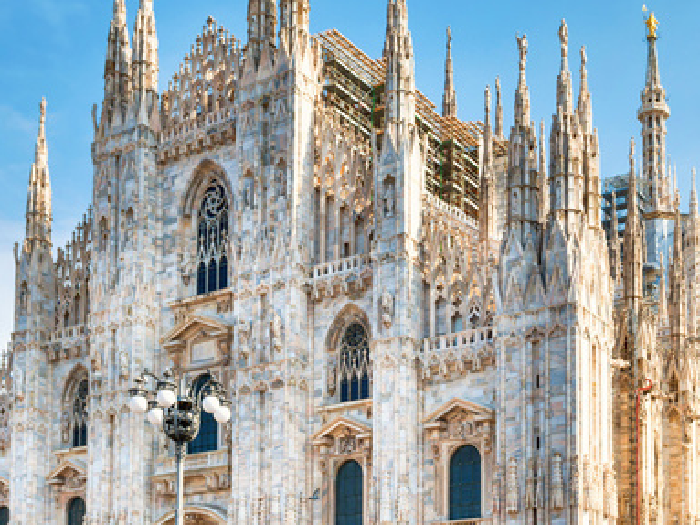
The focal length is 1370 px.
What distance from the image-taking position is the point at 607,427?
144ft

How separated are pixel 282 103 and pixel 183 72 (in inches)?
272

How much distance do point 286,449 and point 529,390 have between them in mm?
10354

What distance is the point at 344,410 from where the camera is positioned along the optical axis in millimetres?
49341

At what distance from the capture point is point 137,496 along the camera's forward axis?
5405 centimetres

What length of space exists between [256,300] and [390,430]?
8024 mm

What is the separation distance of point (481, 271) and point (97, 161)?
62.7 ft

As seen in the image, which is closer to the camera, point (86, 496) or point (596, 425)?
point (596, 425)

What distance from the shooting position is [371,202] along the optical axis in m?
51.3

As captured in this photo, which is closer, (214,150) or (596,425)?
(596,425)

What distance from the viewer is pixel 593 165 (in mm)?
45916

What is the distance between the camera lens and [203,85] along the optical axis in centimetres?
5705

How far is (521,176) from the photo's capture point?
45.7m

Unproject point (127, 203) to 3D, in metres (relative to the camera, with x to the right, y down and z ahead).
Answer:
(-9.09, -2.40, 57.00)

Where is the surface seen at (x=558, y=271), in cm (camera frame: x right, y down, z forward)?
(669, 29, 4366)

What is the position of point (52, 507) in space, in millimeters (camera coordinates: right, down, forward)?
(-12333, 10178, 58119)

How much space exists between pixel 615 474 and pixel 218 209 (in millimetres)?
20266

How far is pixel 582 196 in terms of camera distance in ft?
148

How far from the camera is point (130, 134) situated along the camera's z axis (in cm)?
5784

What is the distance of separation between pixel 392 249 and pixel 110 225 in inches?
584

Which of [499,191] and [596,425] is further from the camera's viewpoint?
[499,191]
